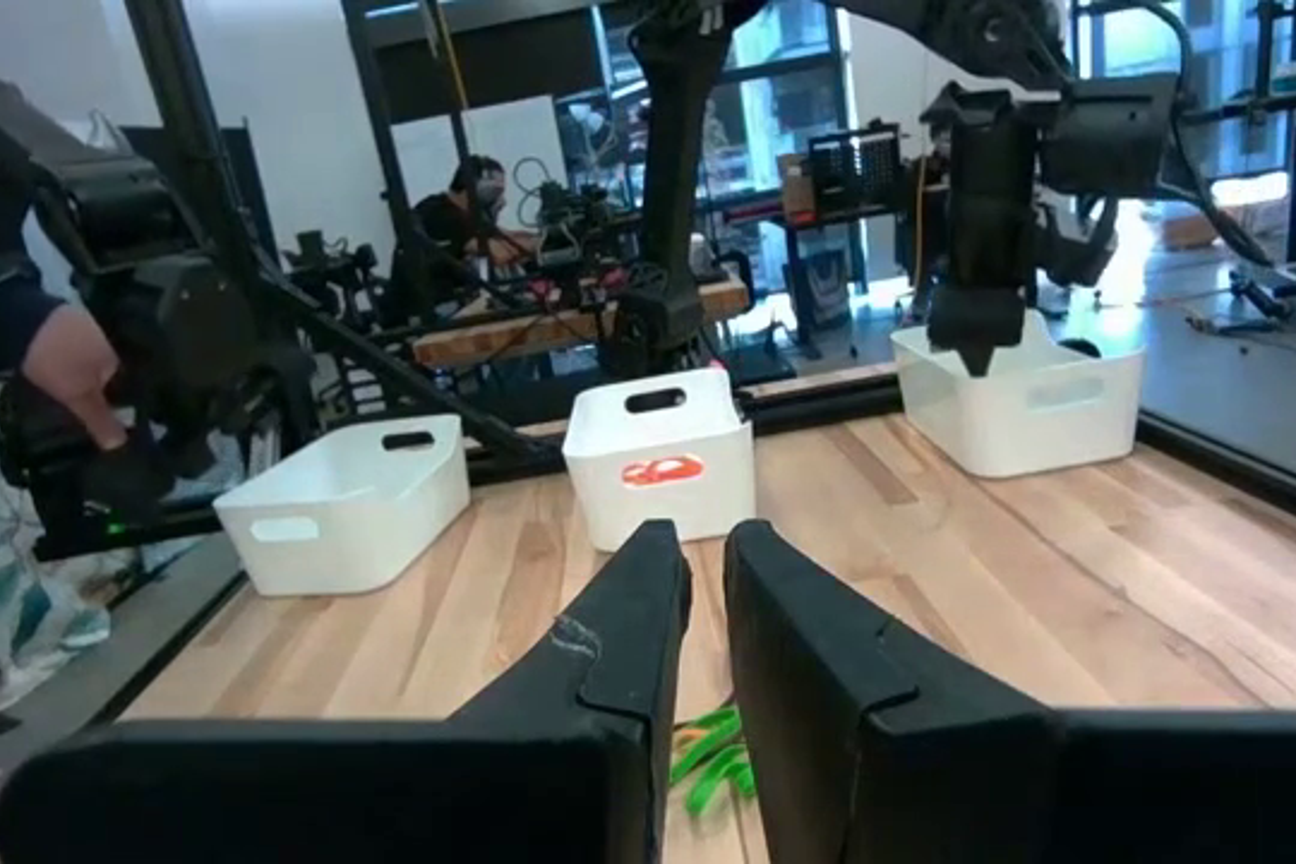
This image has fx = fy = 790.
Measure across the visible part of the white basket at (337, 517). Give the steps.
Real size: about 19.7 cm
Edge pixels: (245, 564), (464, 455)
Apparent size = sqrt((464 - 245)^2 + (564 - 455)^2) = 245 px
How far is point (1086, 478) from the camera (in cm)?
55.6
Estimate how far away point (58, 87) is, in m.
2.635
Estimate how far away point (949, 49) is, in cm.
51.0
